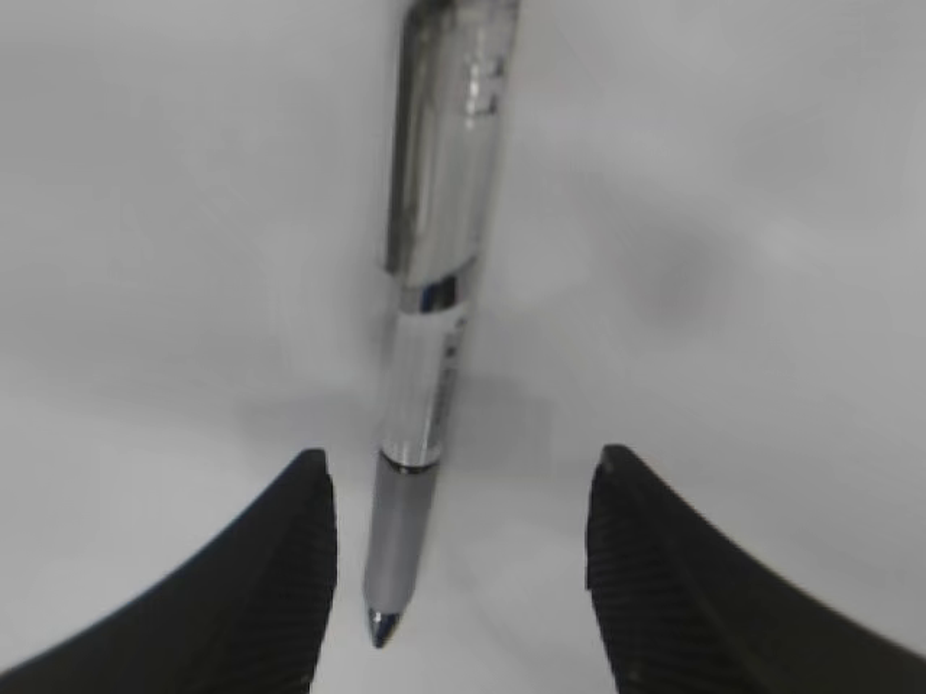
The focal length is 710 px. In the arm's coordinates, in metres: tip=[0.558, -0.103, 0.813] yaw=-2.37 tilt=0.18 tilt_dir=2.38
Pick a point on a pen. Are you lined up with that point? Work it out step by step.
Pen: at (427, 331)
Where the gripper would land: (457, 405)
Offset right in the picture ≈ -0.005 m
Offset up in the picture ≈ 0.016 m
Picture right, in the arm's axes = (cos(yaw), sin(yaw)) = (cos(-2.37), sin(-2.37)) = (-0.717, -0.697)
Picture up, in the arm's axes = (-sin(yaw), cos(yaw)) = (0.697, -0.717)
Move = offset right × picture right + offset up × picture up = -0.005 × (-0.717, -0.697) + 0.016 × (0.697, -0.717) = (0.015, -0.008) m
Target = tip + move = (0.558, -0.103) + (0.015, -0.008) = (0.573, -0.111) m
Length of the move = √(0.015² + (-0.008)²) = 0.017 m
Lined up (within 0.02 m)? 0.017 < 0.02, so yes
